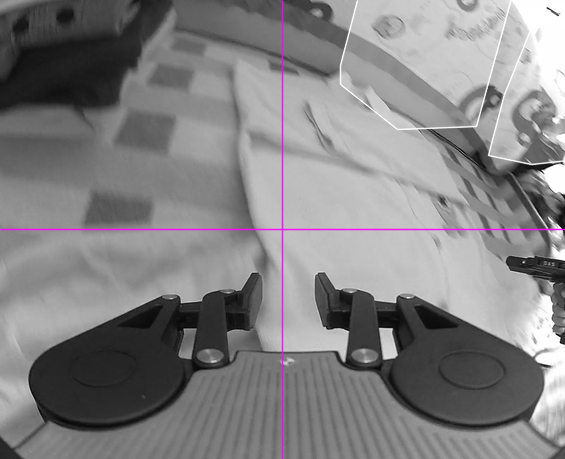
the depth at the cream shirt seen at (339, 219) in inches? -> 12.1 inches
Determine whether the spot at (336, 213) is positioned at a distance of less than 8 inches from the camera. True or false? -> false
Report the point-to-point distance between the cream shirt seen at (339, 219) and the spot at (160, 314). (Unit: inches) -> 10.0 inches
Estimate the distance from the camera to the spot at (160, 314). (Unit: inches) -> 3.1 inches
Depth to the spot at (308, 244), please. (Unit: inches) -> 10.0 inches
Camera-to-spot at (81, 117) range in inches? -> 8.3 inches
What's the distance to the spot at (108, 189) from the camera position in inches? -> 8.8 inches
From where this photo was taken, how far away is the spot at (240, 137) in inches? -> 12.9 inches
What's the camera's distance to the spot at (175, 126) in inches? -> 11.8 inches
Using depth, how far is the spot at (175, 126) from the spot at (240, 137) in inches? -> 3.4 inches
